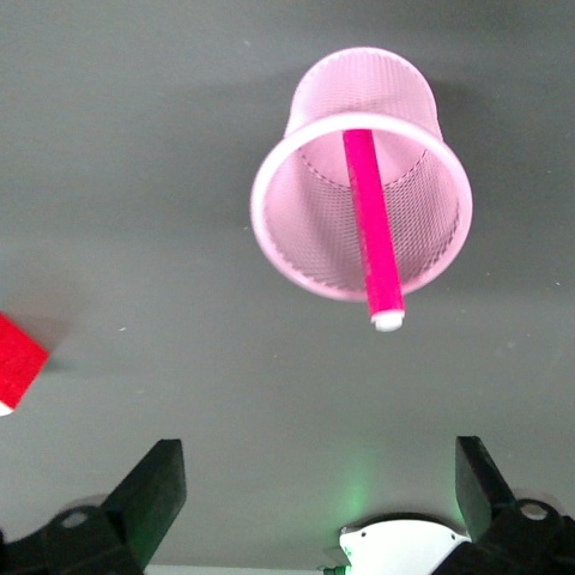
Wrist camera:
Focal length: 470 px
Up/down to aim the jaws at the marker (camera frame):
Up
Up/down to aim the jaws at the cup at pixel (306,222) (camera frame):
Up
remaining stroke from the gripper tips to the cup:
80 millimetres
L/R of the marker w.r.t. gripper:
Right
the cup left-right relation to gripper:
Left
